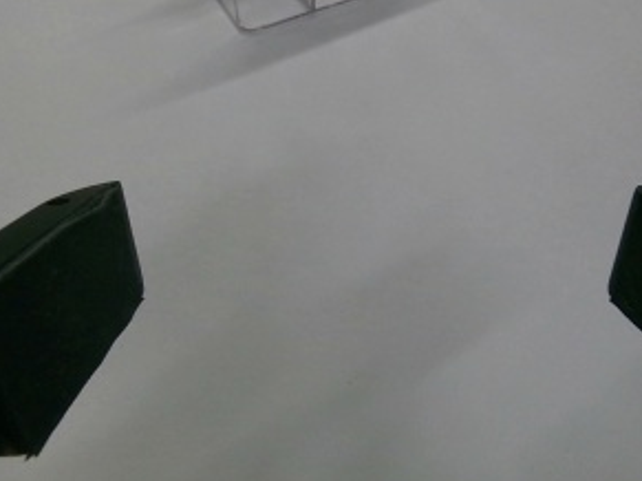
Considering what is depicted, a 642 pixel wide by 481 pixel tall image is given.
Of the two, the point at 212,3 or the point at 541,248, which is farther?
the point at 212,3

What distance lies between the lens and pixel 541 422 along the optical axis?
0.164 meters

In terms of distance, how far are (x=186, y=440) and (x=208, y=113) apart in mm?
148

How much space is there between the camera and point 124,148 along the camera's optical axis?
224 mm

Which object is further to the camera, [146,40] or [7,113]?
[146,40]

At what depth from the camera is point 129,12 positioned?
10.72 inches

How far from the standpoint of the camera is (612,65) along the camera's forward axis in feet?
0.840

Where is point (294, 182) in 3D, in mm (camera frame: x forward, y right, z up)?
(215, -11, 26)

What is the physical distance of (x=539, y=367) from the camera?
0.173m

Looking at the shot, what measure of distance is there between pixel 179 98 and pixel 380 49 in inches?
4.28

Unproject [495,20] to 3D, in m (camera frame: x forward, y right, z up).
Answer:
(0.273, 0.102, 0.128)

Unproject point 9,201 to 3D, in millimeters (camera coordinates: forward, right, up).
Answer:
(209, -131, 16)

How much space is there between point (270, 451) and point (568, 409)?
0.106 meters

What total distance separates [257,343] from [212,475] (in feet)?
0.150

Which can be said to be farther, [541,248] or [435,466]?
[541,248]

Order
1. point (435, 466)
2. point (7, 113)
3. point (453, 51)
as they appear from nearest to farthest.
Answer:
point (435, 466) < point (7, 113) < point (453, 51)

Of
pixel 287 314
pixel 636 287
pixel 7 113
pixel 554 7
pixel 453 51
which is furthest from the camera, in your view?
pixel 554 7

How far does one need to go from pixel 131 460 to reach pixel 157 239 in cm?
8.3

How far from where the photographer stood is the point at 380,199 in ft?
0.690

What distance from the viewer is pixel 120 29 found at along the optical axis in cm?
26.5

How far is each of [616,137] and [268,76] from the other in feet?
0.584

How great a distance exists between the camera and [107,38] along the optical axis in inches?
10.27

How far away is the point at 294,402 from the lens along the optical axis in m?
0.168
